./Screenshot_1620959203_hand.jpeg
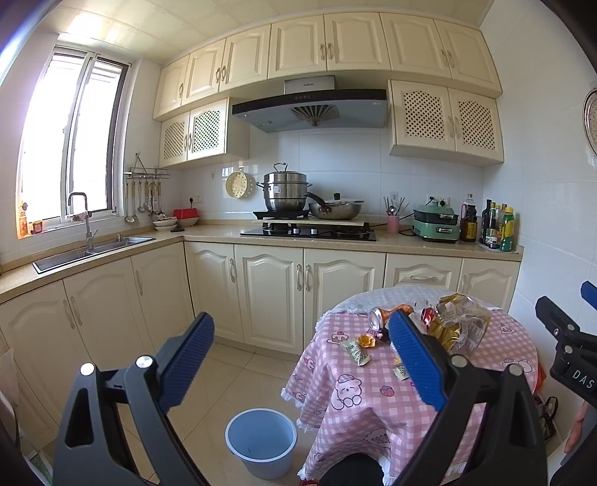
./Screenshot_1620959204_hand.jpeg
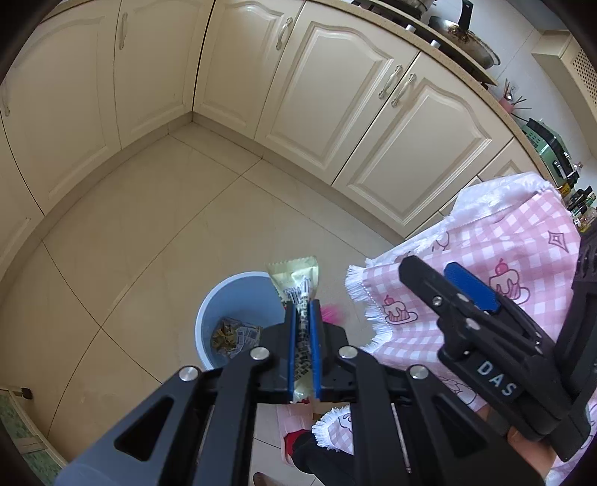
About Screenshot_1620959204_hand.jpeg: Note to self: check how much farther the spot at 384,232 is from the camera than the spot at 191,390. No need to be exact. The gap is 0.96 m.
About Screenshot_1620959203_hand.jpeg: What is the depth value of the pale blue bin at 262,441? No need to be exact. Roughly 0.69 m from the viewpoint.
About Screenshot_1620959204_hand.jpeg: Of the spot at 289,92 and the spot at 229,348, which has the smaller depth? The spot at 229,348, by the look of it.
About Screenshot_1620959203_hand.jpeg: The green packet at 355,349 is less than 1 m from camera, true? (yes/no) Yes.
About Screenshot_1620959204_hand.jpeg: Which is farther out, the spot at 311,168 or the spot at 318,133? The spot at 311,168 is further.
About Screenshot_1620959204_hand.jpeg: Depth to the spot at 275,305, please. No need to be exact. 0.54 m from the camera.
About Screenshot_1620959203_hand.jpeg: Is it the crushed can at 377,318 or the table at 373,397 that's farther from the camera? The crushed can, by depth.
